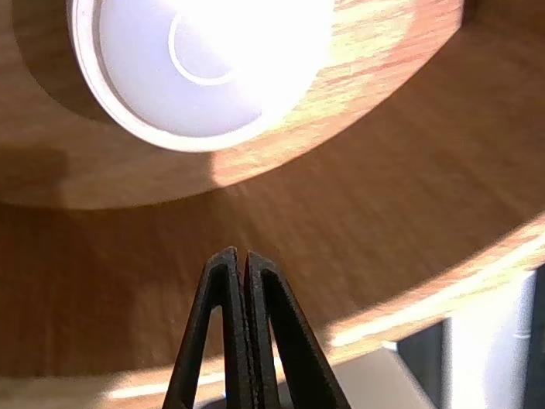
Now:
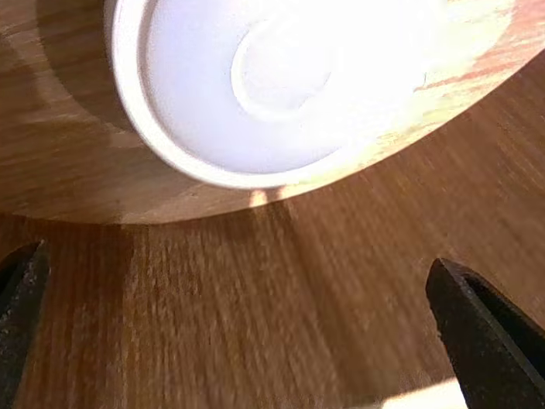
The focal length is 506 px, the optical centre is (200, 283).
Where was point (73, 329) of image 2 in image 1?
[51, 290]
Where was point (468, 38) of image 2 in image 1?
[381, 32]
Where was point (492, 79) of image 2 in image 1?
[407, 68]
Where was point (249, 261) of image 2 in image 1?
[207, 232]
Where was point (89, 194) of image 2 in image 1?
[64, 181]
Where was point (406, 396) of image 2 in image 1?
[338, 324]
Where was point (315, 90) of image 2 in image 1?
[237, 61]
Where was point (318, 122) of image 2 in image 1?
[244, 89]
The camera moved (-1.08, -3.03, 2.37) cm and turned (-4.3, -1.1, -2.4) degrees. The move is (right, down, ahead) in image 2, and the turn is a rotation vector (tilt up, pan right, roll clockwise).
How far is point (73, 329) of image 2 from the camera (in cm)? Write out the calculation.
Match in image 1: (51, 290)
Lens distortion: small
Without the rotation = (51, 290) rotated by (4.3, 1.1, 2.4) degrees = (62, 246)
Disparity in y = 246 - 329 = -83 px
Pixels from centre = 246 - 283 = -37 px
Depth = (focal length * move down - pixels from centre * move ahead) / disparity = (506 * (-3.03) - (-37) * 2.37) / (-83) = (-1533.18 - (-87.69)) / (-83) = -1445.49 / (-83) = 17.4 cm
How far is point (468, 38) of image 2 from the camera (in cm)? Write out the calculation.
Match in image 1: (381, 32)
Lens distortion: small
Without the rotation = (381, 32) rotated by (4.3, 1.1, 2.4) degrees = (411, -11)
Disparity in x = 411 - 468 = -57 px
Pixels from centre = 411 - 200 = 211 px
Depth = (focal length * move right - pixels from centre * move ahead) / disparity = (506 * (-1.08) - 211 * 2.37) / (-57) = (-546.48 - 500.07) / (-57) = -1046.55 / (-57) = 18.4 cm
